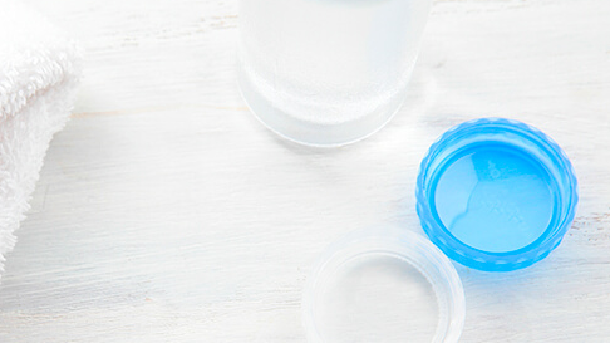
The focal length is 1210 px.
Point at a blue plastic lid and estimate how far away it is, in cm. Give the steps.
Location: (496, 195)
Edges: (417, 185), (576, 204)
Size in the image = √((576 - 417)² + (204 - 185)²) = 160 px
True size ≈ 3.0 cm
Distance from the camera = focal length · true size / size in the image = 1210 · 3.0 / 160 = 22.7 cm
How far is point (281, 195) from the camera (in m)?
0.23
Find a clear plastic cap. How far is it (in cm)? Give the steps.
Location: (383, 307)
Edges: (304, 323), (463, 292)
Size in the image = √((463 - 304)² + (323 - 292)²) = 162 px
True size ≈ 3.1 cm
Distance from the camera = focal length · true size / size in the image = 1210 · 3.1 / 162 = 23.2 cm
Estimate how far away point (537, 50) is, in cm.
23.7
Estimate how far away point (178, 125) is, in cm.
23.7
